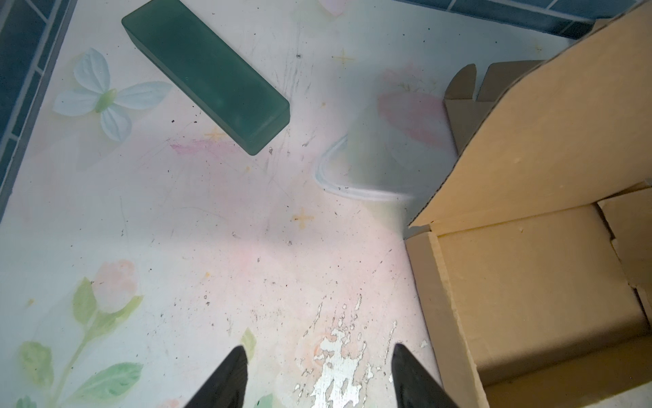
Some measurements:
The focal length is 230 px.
**Question:** Which way must the camera pan, left or right, for the box at pixel (x=530, y=262) to leave the frame without ever passing the middle?
**Answer:** left

**Question:** Of the left or right border of the picture, which does the dark green block at pixel (x=188, y=53) sit nearer to?
**Answer:** left

**Question:** To move the dark green block at pixel (x=188, y=53) to the centre of the picture, should it be slid right or left?
**Answer:** right

